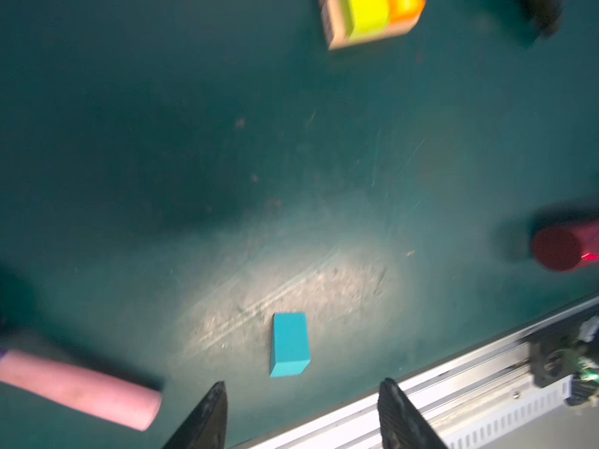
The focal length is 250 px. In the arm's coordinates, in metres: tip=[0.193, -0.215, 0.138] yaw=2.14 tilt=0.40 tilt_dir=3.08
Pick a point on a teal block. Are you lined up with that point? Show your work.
Teal block: pixel (291, 352)
Going straight down, the gripper lands at: (263, 287)
Gap right in the picture ≈ 0.019 m
Gap up in the picture ≈ -0.046 m
Picture right, in the arm's axes = (cos(yaw), sin(yaw)) = (cos(2.14), sin(2.14)) = (-0.539, 0.842)
Picture up, in the arm's axes = (-sin(yaw), cos(yaw)) = (-0.842, -0.539)
Move = gap right × picture right + gap up × picture up = 0.019 × (-0.539, 0.842) + (-0.046) × (-0.842, -0.539) = (0.028, 0.041) m
New position = tip + move = (0.193, -0.215) + (0.028, 0.041) = (0.221, -0.174) m
Distance to move = √(0.028² + 0.041²) = 0.050 m
Lined up (within 0.02 m)? 0.050 ≥ 0.02, so no
